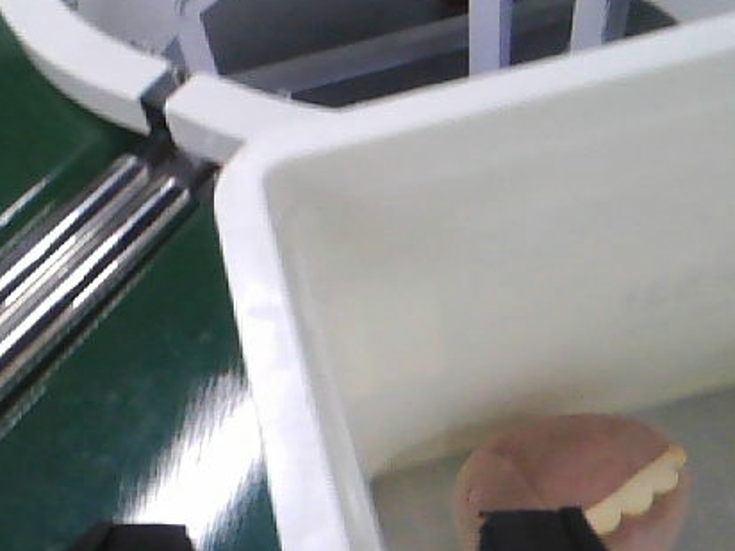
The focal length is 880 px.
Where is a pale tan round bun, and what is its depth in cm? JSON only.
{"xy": [598, 462], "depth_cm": 32.1}
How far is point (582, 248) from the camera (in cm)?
26.6
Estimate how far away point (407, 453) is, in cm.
39.7
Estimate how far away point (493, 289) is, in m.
0.277
